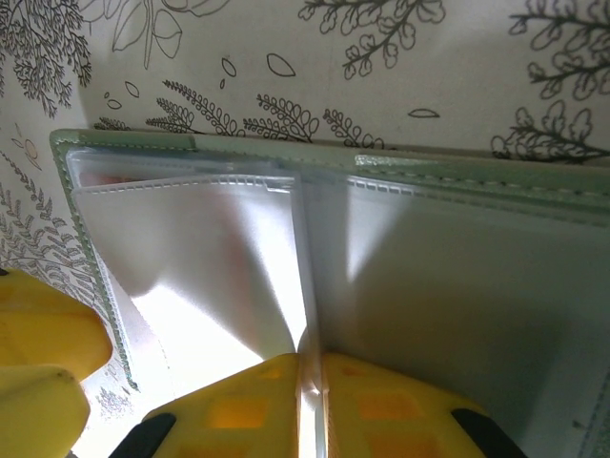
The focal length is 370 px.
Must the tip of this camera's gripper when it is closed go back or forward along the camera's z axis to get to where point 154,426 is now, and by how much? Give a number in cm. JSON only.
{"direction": "back", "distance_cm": 3.3}

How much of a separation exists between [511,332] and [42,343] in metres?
0.111

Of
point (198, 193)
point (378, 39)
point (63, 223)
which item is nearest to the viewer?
point (378, 39)

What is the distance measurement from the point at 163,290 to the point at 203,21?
68mm

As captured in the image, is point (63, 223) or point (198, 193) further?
point (63, 223)

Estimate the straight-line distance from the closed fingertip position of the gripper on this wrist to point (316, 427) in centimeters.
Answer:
1.9

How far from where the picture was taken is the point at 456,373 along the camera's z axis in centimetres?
7.2

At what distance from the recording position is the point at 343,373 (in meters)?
0.078

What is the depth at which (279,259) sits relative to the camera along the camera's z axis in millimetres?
82

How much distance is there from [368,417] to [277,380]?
0.75 inches

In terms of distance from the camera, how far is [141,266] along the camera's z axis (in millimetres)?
101

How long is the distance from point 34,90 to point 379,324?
13.2 cm

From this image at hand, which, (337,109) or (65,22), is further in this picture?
(65,22)

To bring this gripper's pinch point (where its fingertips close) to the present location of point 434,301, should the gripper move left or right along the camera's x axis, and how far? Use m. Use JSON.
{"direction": "right", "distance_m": 0.022}

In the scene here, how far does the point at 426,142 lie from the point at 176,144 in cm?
6.1

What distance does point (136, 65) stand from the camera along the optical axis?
0.092m

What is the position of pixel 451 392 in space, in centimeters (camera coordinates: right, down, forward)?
(2.6, 3.0, 6.8)

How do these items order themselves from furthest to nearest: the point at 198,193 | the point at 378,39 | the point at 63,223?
the point at 63,223 > the point at 198,193 > the point at 378,39

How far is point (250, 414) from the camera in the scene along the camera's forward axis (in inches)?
2.72

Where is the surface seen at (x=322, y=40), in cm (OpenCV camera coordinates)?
(0.3, -3.3, 6.6)

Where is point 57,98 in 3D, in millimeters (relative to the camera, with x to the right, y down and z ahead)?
(-79, -41, 117)

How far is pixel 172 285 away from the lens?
0.328 ft

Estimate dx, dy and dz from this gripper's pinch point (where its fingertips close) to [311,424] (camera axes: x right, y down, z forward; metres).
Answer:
(0.000, 0.017, 0.007)

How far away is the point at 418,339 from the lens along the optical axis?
0.242 ft

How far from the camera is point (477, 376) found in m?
0.070

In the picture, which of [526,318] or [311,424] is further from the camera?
[311,424]

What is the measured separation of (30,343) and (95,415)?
15.8cm
